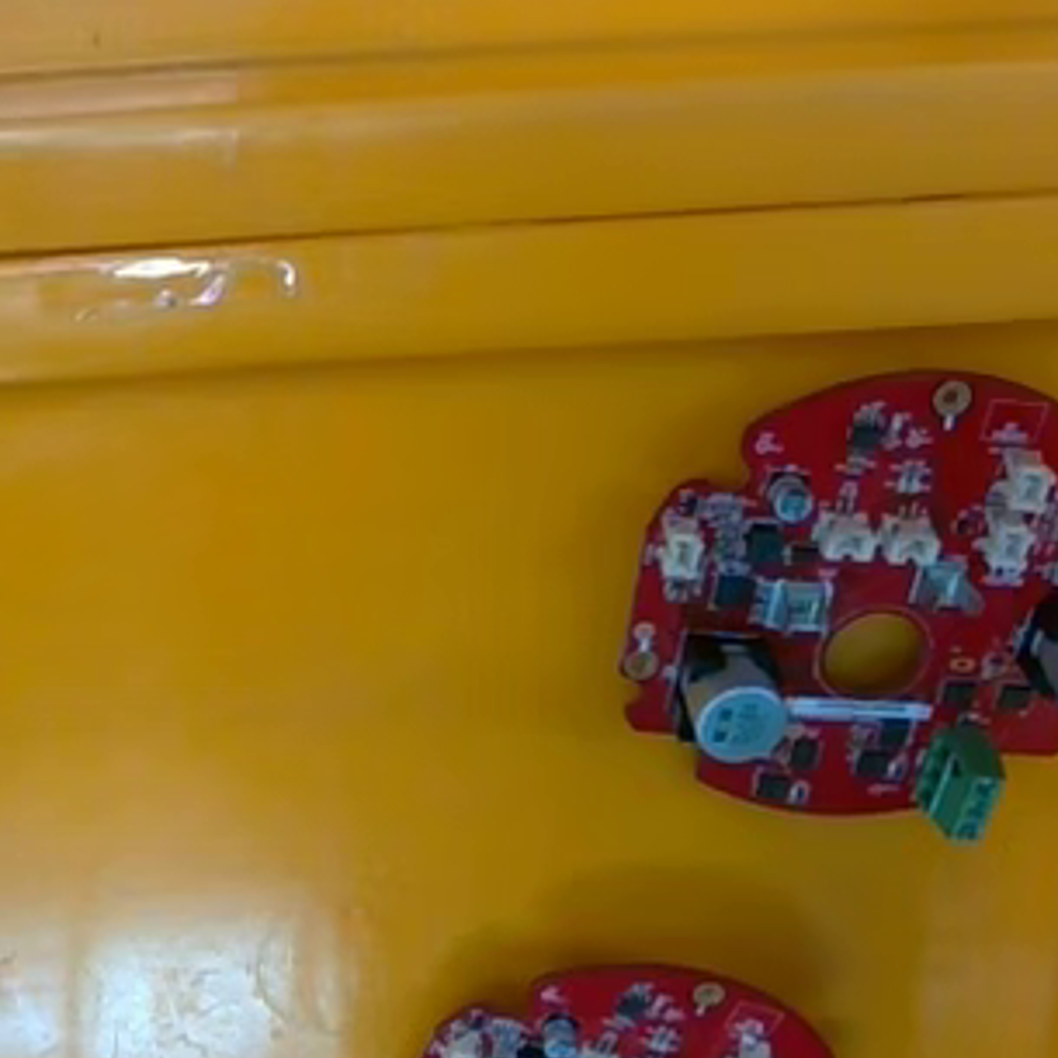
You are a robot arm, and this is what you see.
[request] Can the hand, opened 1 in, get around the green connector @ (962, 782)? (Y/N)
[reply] Y.
